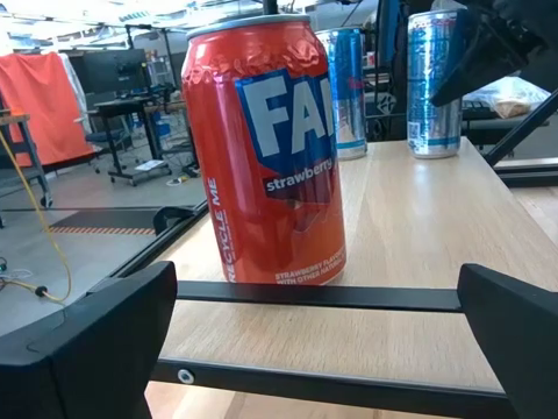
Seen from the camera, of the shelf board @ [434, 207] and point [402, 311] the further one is the shelf board @ [434, 207].
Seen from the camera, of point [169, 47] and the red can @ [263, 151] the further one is point [169, 47].
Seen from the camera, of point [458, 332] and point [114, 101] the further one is point [114, 101].
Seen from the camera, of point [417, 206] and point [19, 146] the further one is point [19, 146].
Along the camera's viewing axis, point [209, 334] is 7 inches out.
